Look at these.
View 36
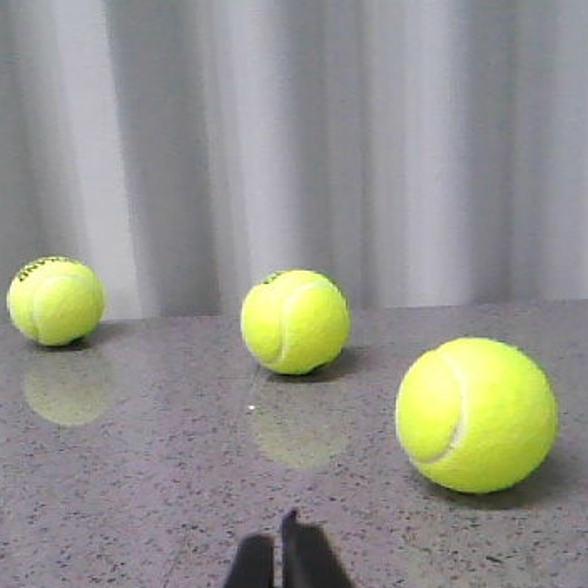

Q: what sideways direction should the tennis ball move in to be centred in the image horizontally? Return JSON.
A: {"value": "left"}
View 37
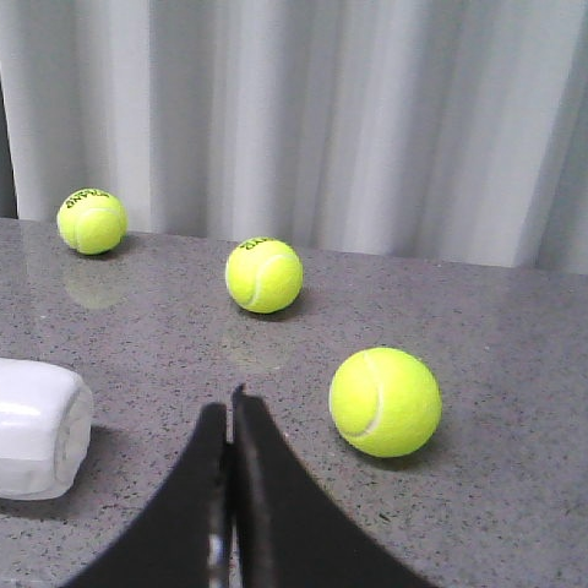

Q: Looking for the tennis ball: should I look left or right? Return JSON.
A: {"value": "right"}
